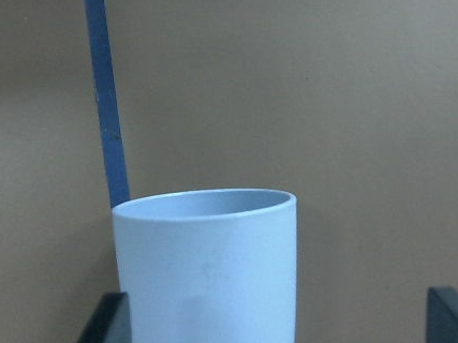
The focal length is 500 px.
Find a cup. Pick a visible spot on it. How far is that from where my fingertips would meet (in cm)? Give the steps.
Where the fingertips would meet: at (275, 303), depth ≈ 16.0 cm
Cup: at (206, 256), depth ≈ 17.7 cm
Ahead = object depth − fingertip depth = 17.7 − 16.0 = 1.7 cm
Right of the fingertips ≈ -2.3 cm
Down from the fingertips ≈ -1.0 cm
Total distance = √(ahead² + right² + down²) = √(1.7² + (-2.3)² + (-1.0)²) = 3.0 cm
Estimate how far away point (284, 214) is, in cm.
19.4
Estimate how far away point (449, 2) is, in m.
0.287
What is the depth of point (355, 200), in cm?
26.8
